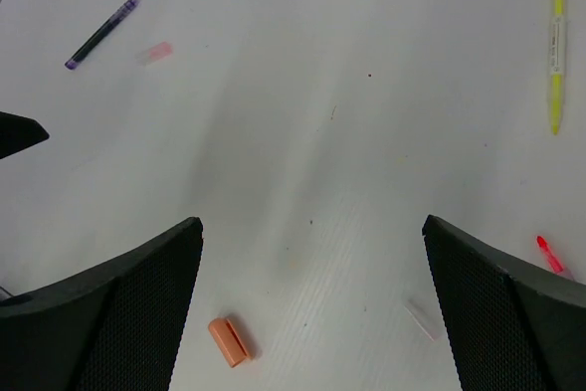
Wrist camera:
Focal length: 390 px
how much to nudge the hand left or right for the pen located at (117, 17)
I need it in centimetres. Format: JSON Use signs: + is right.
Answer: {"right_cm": -22.6}
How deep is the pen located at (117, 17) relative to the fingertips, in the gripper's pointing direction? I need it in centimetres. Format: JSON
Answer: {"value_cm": 34.8}
